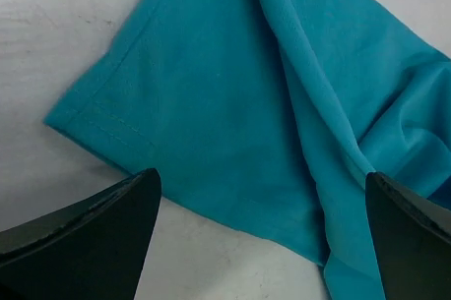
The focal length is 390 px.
How far does the arm still need to advance before the fingertips are even with the deep teal soft cloth t-shirt at (255, 79)? Reply in plain English.
Answer:
Roughly 6.7 centimeters.
For the deep teal soft cloth t-shirt at (255, 79), what's the left/right correction for the gripper? Reply in plain English.
Answer:
Maybe 0.7 centimeters left.
